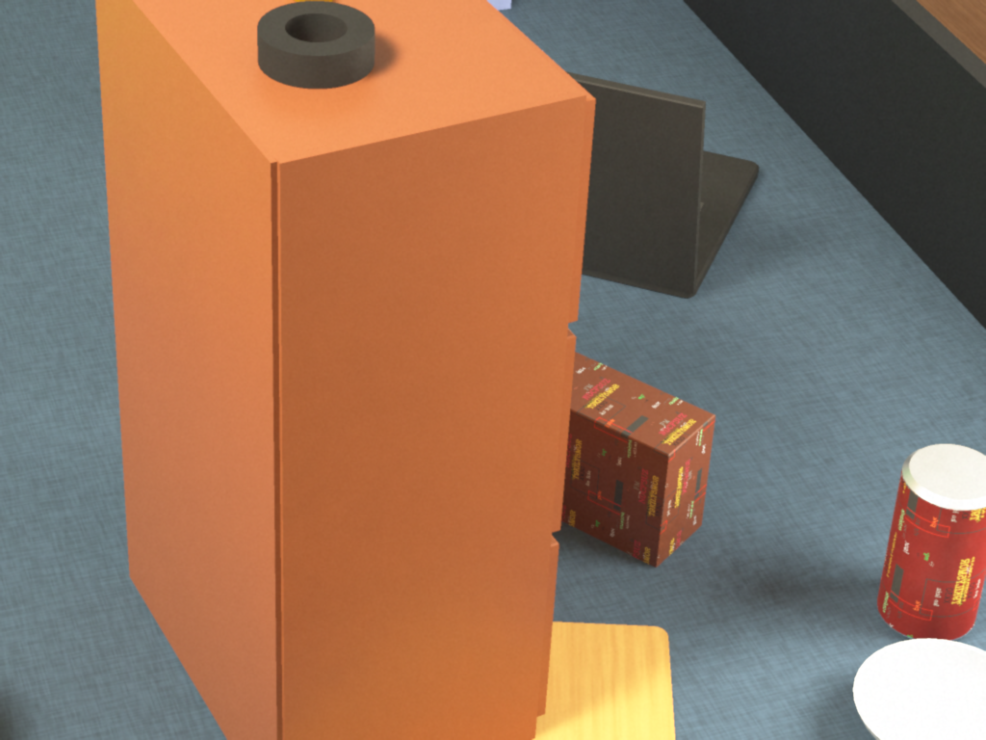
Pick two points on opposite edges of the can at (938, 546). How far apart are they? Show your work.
Real size ≈ 13.1 cm
Opposite edges: (921, 638), (958, 445)
Size in pixels = sqrt((958 - 921)^2 + (638 - 445)^2) = 197 px
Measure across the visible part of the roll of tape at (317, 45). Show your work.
Real size ≈ 5.9 cm
Opposite edges: (257, 45), (374, 45)
Size in pixels = 374 - 257 = 117 px
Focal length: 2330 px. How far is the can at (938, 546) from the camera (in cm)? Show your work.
Depth = focal length * real size / size in pixels = 2330 * 13.1 / 197 = 154.9 cm
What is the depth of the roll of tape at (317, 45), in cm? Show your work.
Depth = focal length * real size / size in pixels = 2330 * 5.9 / 117 = 117.5 cm
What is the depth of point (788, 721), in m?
1.48
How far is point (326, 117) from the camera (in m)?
1.15
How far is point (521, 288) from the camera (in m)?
1.24
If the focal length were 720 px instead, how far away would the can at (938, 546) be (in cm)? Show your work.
Depth = focal length * real size / size in pixels = 720 * 13.1 / 197 = 47.9 cm
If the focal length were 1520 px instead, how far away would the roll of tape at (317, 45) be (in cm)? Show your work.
Depth = focal length * real size / size in pixels = 1520 * 5.9 / 117 = 76.6 cm
